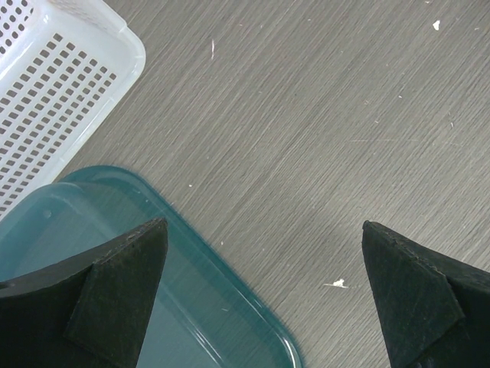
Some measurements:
(1) Distance, please: fingertips to the white basket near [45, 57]. Round it.
Solution: 12 inches
(2) is the teal lid left of the jaws
Yes or no?
Solution: yes
(3) find the forward offset of the teal lid from the fingertips along the gripper's pointing direction
Round it.
Solution: 1 inch
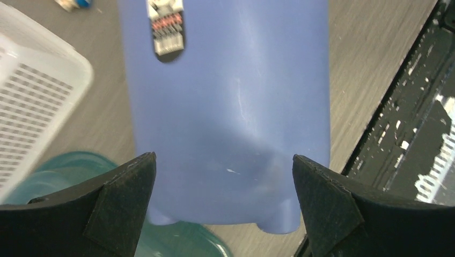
(4) Distance, please: fingertips to the white basket near [46, 72]. Round it.
Solution: 13 inches
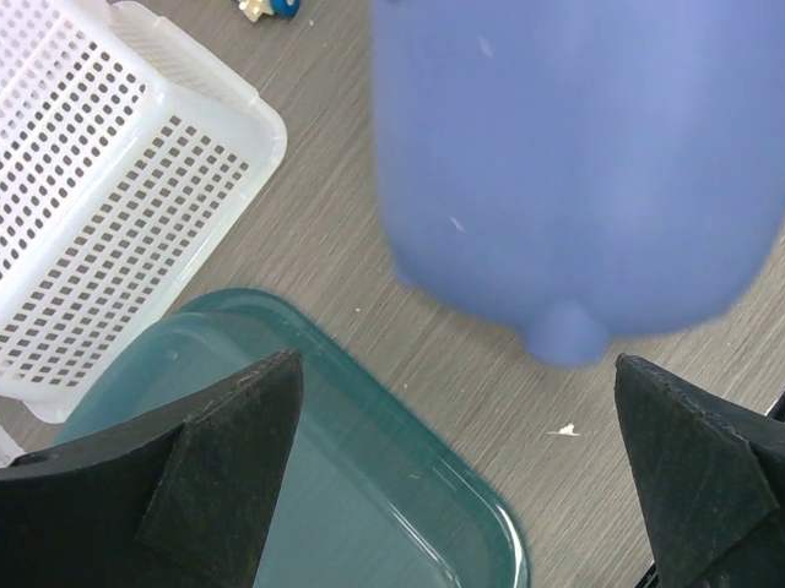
(5) Distance, please: fingertips to the large container near [525, 229]. Round it.
Solution: 3 inches
